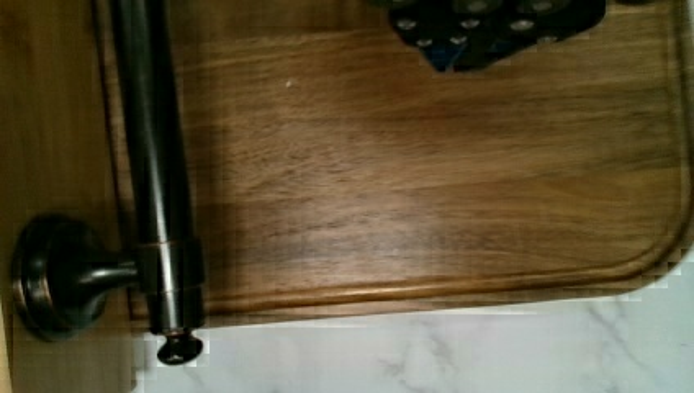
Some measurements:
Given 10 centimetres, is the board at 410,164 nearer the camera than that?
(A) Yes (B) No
B
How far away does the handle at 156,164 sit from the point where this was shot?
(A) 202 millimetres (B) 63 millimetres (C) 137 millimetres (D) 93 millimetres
A
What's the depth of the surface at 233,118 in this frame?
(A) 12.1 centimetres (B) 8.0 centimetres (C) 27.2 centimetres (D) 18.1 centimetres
C
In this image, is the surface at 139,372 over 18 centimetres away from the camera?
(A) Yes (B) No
A
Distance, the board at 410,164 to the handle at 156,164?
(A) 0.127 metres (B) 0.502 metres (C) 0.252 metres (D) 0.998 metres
A
